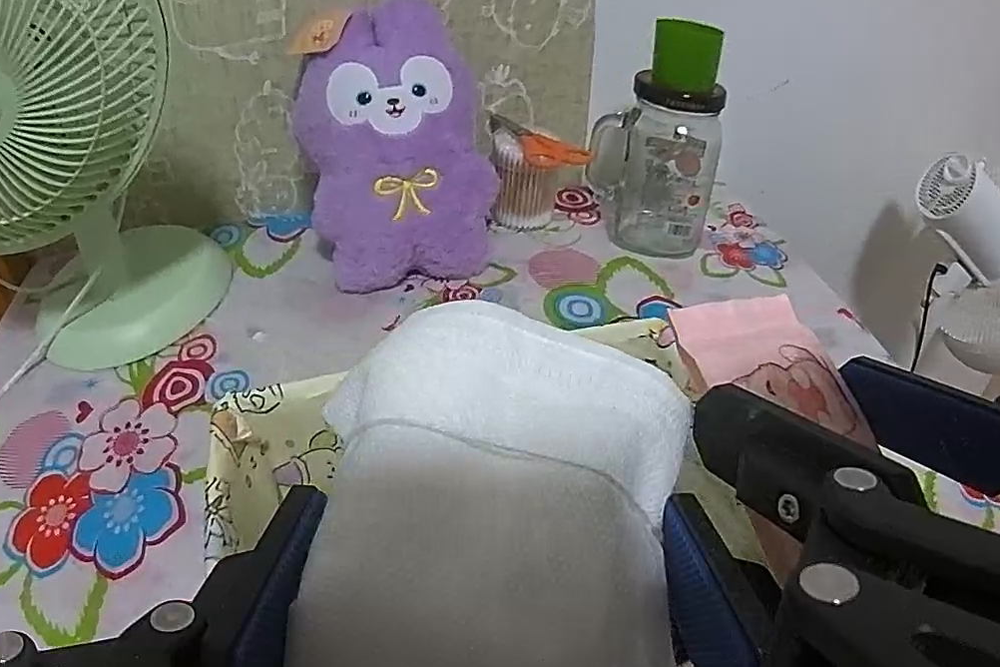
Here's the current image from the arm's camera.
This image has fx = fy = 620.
Any idea how wide the purple plush toy near [383, 115] is? Use a full sentence.
For the purple plush toy near [383, 115], the width is 121 millimetres.
For this image, determine the depth of the green desk fan near [1, 56]. Use a full sentence.
In this image, the depth of the green desk fan near [1, 56] is roughly 202 millimetres.
If I'm looking through this camera, how far away is the purple plush toy near [383, 115]? Use a full sentence.
Seen from the camera, the purple plush toy near [383, 115] lies at a depth of 401 millimetres.
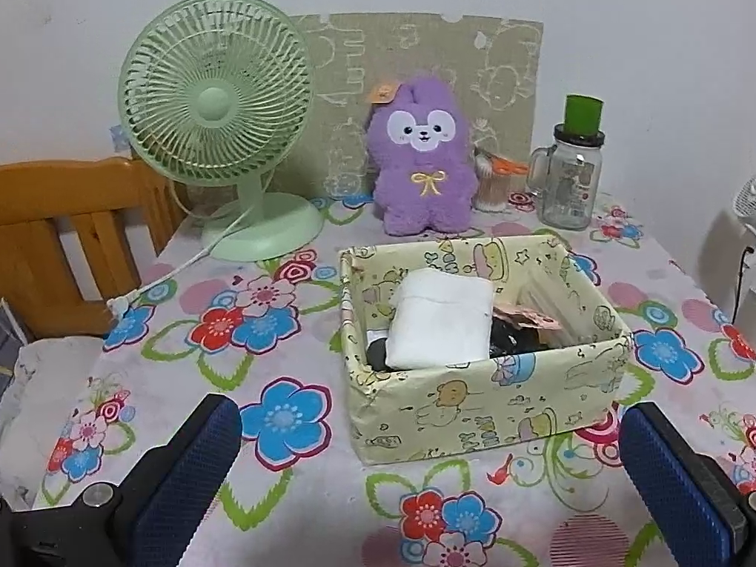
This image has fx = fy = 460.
For this image, determine the depth of the green desk fan near [213, 90]. Use a full sentence.
In this image, the depth of the green desk fan near [213, 90] is roughly 383 millimetres.
If I'm looking through this camera, how far away is the pale yellow cartoon-print box near [444, 410]? Use a full sentence.
Seen from the camera, the pale yellow cartoon-print box near [444, 410] lies at a depth of 282 millimetres.
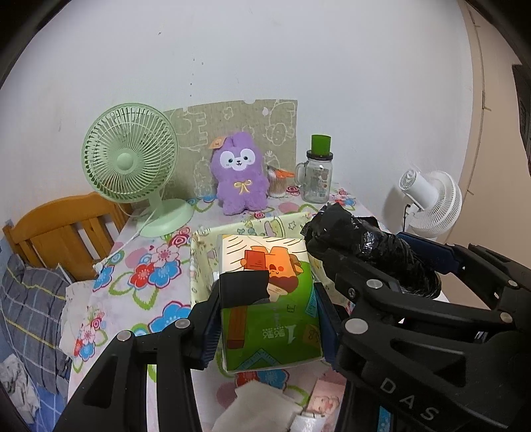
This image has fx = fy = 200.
For this image, determine the depth of the green desk fan near [129, 147]. Use a full sentence.
In this image, the depth of the green desk fan near [129, 147] is roughly 290 millimetres.
If I'm looking through this camera, how far away is the purple plush toy near [236, 158]? Use a full sentence.
Seen from the camera, the purple plush toy near [236, 158] lies at a depth of 490 millimetres.
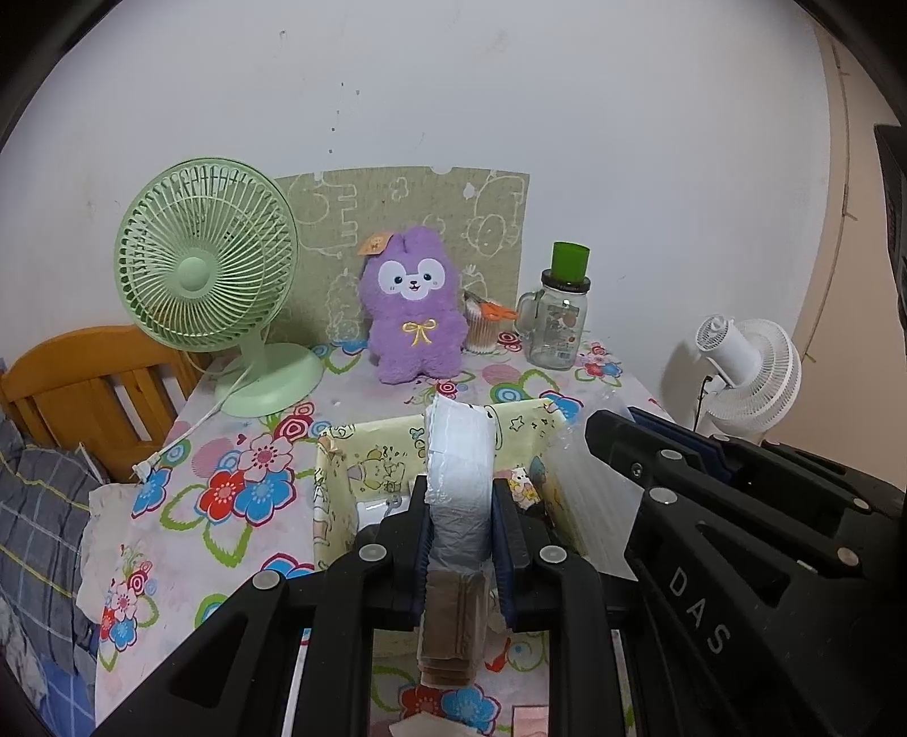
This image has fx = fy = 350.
For this image, determine the depth of the green lid near [568, 257]. Use a full sentence.
In this image, the depth of the green lid near [568, 257] is roughly 426 millimetres.
If I'm looking through this camera, how far away is the purple plush bunny near [407, 287]? Use a full sentence.
Seen from the camera, the purple plush bunny near [407, 287] lies at a depth of 440 millimetres.
